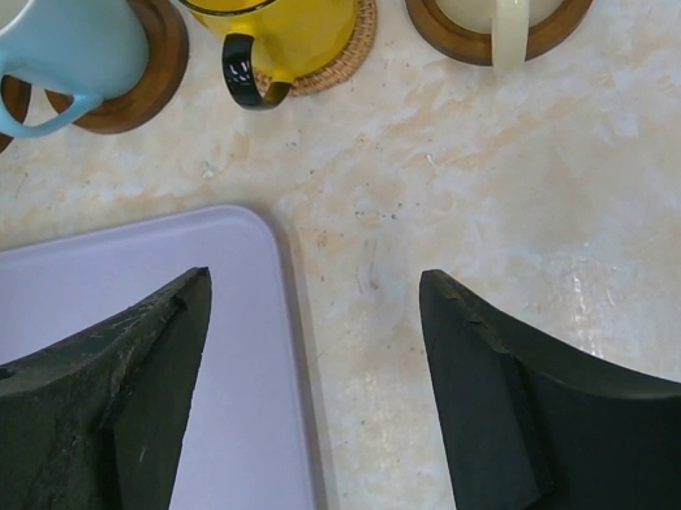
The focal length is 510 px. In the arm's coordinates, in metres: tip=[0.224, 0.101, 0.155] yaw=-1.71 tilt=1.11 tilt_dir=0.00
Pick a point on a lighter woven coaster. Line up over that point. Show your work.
Lighter woven coaster: pixel (349, 60)
Where the gripper would land: (386, 302)
Offset right in the picture: about -0.018 m
Offset up in the picture: about 0.142 m
Picture right, in the arm's axes = (cos(yaw), sin(yaw)) = (cos(-1.71), sin(-1.71)) = (-0.139, -0.990)
Picture up, in the arm's axes = (-sin(yaw), cos(yaw)) = (0.990, -0.139)
Move = offset right * picture right + offset up * picture up = -0.018 * (-0.139, -0.990) + 0.142 * (0.990, -0.139) = (0.143, -0.002) m
Goal = tip + move = (0.224, 0.101) + (0.143, -0.002) = (0.367, 0.099) m
Length of the move = sqrt(0.143^2 + (-0.002)^2) = 0.143 m
Already lined up (within 0.02 m)? 0.143 >= 0.02, so no
